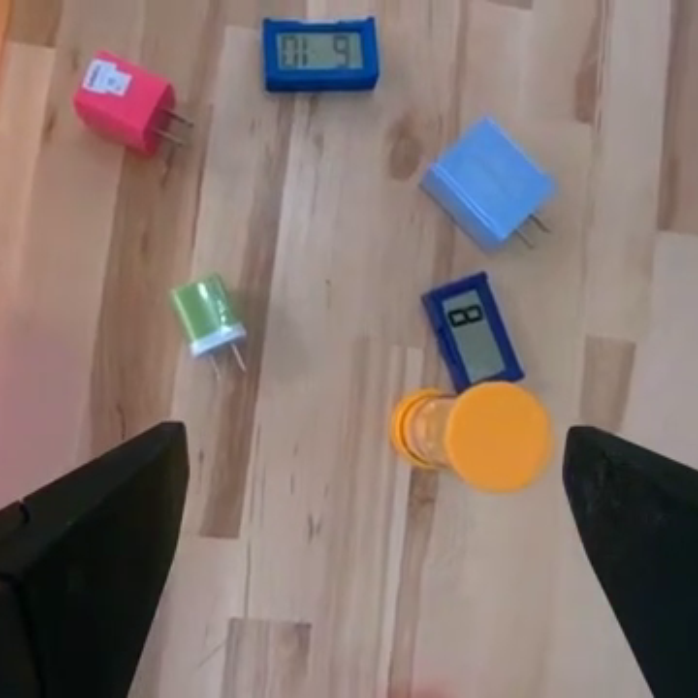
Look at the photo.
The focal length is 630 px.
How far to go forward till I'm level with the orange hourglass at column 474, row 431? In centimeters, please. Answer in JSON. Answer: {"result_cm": 12.6}
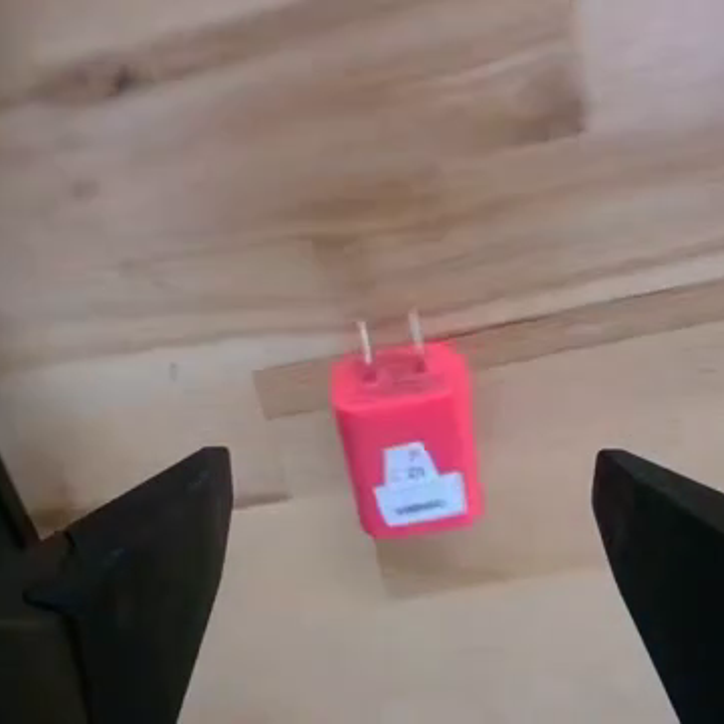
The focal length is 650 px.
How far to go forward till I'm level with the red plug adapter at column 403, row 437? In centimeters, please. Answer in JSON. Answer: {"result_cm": 4.2}
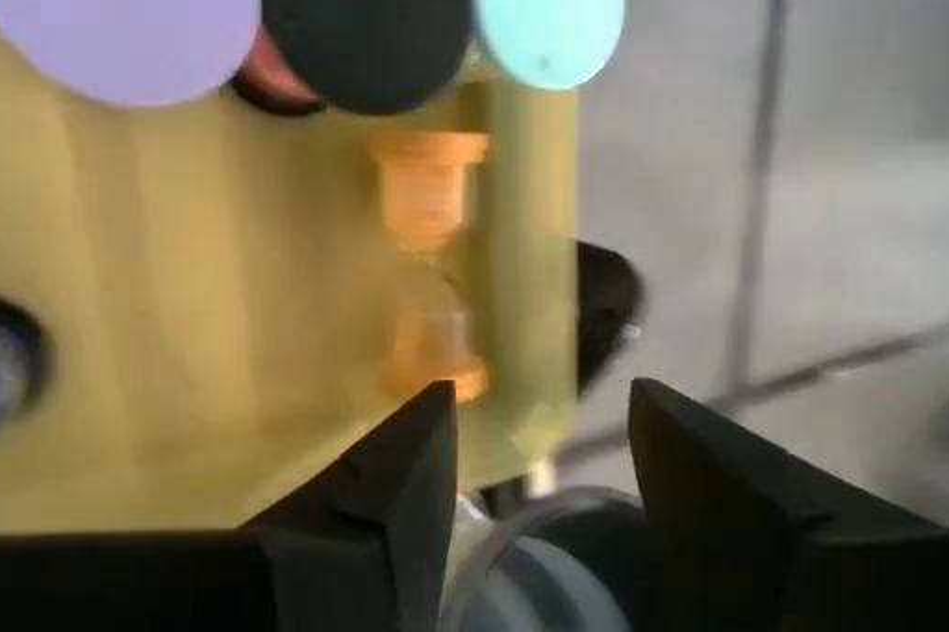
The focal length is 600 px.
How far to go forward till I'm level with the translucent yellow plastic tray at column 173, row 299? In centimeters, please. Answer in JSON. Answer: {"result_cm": 9.9}
